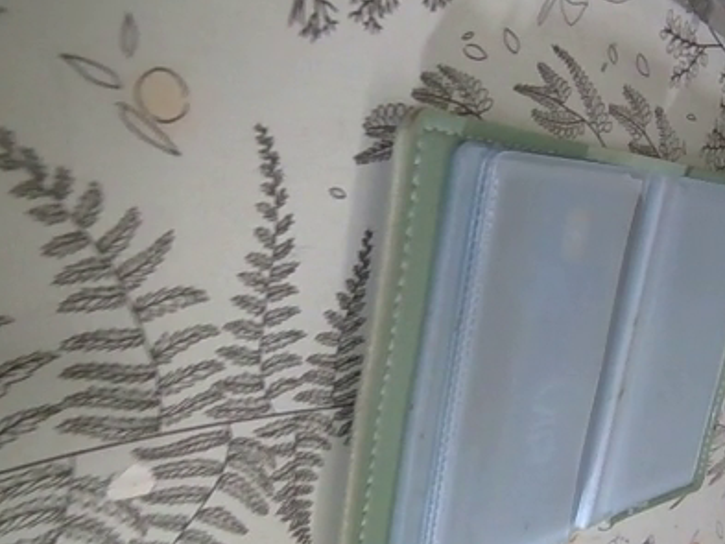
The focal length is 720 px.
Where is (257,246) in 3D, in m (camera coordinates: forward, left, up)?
(0.116, 0.017, 0.004)

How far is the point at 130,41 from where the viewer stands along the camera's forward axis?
0.321 feet

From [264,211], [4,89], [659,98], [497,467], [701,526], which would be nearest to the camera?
[4,89]

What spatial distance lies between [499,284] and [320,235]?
0.04 meters

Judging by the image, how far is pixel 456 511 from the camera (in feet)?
0.48

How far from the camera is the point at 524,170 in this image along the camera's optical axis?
13.6cm

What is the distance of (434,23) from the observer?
0.424 feet

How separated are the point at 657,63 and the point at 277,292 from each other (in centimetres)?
11.5

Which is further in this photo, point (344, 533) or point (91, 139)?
point (344, 533)

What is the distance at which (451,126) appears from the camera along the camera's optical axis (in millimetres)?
128

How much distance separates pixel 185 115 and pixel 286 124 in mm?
17

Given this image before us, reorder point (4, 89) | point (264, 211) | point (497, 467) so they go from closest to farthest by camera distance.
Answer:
point (4, 89)
point (264, 211)
point (497, 467)

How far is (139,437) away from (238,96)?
54 mm

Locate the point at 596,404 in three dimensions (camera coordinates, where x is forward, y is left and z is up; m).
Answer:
(0.176, -0.059, -0.033)

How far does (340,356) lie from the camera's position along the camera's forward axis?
0.13m

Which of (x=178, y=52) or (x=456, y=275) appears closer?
(x=178, y=52)

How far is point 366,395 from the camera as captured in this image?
13.0cm

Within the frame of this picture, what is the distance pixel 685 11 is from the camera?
177 millimetres

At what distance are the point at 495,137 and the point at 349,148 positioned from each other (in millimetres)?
31

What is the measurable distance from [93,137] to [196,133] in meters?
0.01

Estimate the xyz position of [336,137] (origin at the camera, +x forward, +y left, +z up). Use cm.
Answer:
(12.1, 0.4, 2.2)

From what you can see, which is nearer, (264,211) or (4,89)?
(4,89)

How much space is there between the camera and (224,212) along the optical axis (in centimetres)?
11.2
